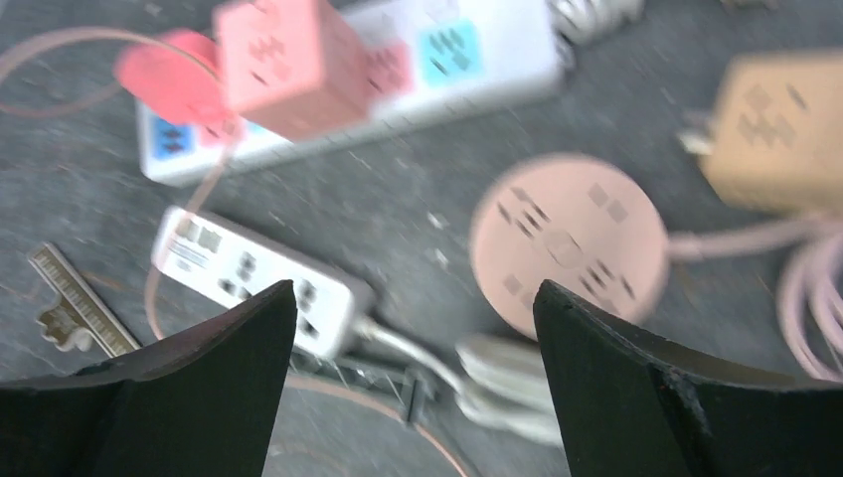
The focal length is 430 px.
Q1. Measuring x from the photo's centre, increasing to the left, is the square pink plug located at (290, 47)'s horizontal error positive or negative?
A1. Positive

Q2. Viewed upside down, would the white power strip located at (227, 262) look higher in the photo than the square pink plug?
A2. Yes

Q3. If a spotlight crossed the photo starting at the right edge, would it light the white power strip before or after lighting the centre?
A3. After

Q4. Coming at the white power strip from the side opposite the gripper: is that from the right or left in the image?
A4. Left

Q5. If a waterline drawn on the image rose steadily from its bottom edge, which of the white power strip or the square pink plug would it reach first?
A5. The white power strip

